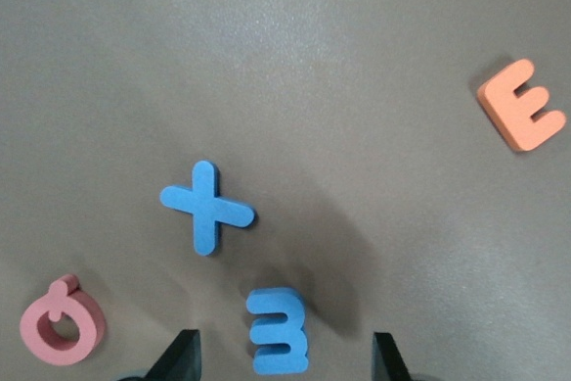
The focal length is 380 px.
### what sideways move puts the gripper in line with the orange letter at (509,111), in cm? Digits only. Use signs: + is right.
8.7

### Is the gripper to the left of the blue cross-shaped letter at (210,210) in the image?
No.

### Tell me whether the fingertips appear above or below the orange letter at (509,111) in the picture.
Below.

